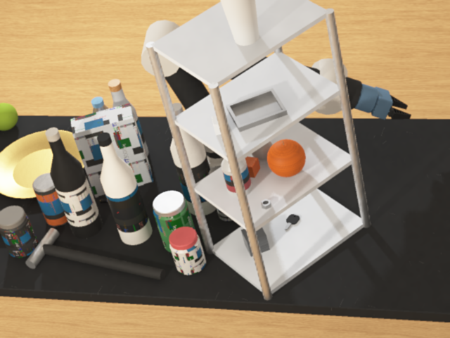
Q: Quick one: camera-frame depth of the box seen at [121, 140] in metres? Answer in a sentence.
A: The box seen at [121, 140] is at a depth of 3.02 m.
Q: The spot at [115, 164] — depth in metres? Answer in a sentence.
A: The distance from the camera to the spot at [115, 164] is 2.83 m.
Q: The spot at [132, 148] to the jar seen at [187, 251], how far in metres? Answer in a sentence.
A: distance from the spot at [132, 148] to the jar seen at [187, 251] is roughly 0.36 m
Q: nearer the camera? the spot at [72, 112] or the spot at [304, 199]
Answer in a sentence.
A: Looking at the spot at [72, 112] and the spot at [304, 199], the camera sits closer to the spot at [304, 199].
